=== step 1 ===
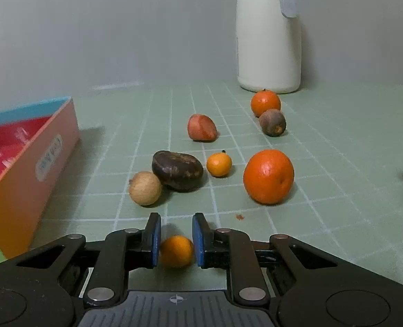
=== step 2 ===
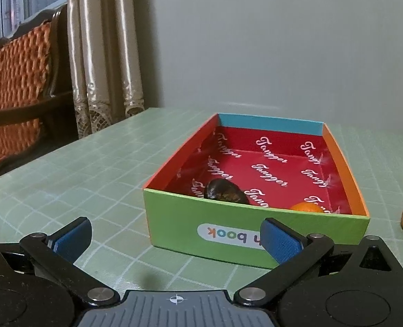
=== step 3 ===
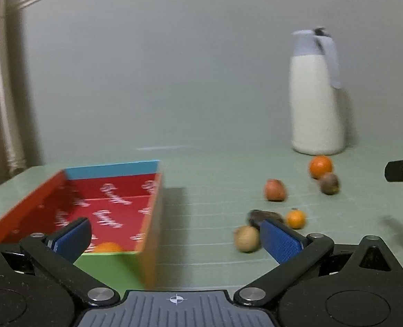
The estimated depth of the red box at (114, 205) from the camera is 0.369 metres.
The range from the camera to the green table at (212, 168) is 0.509 metres.
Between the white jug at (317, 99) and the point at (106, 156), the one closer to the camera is the white jug at (317, 99).
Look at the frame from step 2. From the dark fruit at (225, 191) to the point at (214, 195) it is 0.012 metres.
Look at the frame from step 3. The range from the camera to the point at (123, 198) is 0.392 metres.
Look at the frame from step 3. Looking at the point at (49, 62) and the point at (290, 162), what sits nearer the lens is the point at (290, 162).
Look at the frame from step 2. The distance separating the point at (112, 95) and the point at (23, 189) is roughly 0.496 metres.
